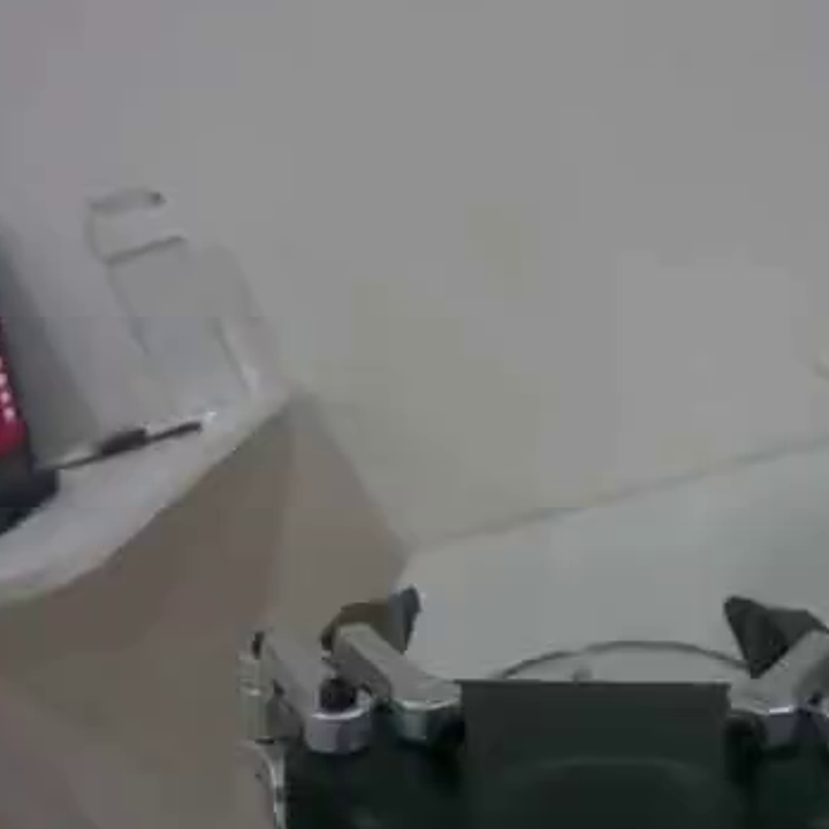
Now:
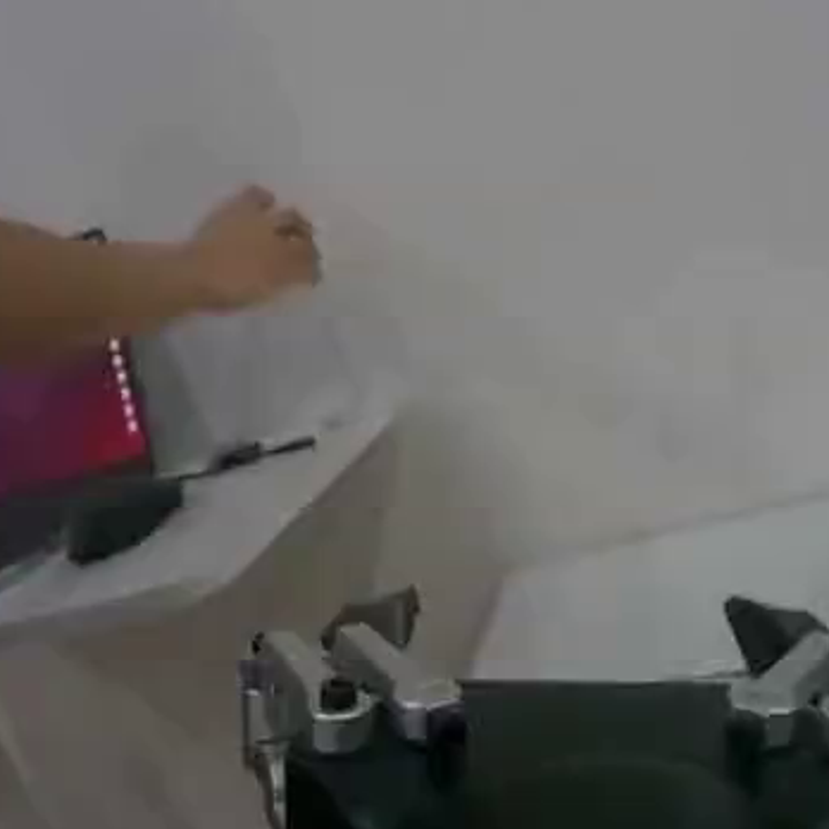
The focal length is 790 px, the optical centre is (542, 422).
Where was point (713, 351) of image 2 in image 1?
[603, 331]
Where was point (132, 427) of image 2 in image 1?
[8, 416]
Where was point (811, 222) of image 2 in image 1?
[693, 204]
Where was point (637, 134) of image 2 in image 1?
[522, 115]
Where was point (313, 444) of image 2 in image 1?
[199, 428]
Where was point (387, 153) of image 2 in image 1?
[270, 131]
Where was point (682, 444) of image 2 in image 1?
[575, 423]
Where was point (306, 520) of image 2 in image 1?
[198, 508]
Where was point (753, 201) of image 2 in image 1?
[638, 182]
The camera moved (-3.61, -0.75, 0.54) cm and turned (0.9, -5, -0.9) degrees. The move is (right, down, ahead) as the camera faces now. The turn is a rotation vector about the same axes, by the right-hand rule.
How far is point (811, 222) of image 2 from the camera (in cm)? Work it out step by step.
Match in image 1: (693, 204)
Lens distortion: small
Corrected for the turn = (693, 204) rotated by (-0.9, 5, 0.9) degrees = (768, 216)
Disparity in x = 768 - 811 = -43 px
Pixels from centre = 768 - 542 = 226 px
Depth = (focal length * move right - pixels from centre * move ahead) / disparity = (790 * (-3.61) - 226 * 0.54) / (-43) = (-2851.9 - 122.04) / (-43) = -2973.94 / (-43) = 69.2 cm
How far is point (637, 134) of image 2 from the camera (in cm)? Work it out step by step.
Match in image 1: (522, 115)
Lens distortion: small
Corrected for the turn = (522, 115) rotated by (-0.9, 5, 0.9) degrees = (596, 129)
Disparity in x = 596 - 637 = -41 px
Pixels from centre = 596 - 542 = 54 px
Depth = (focal length * move right - pixels from centre * move ahead) / disparity = (790 * (-3.61) - 54 * 0.54) / (-41) = (-2851.9 - 29.16) / (-41) = -2881.06 / (-41) = 70.3 cm
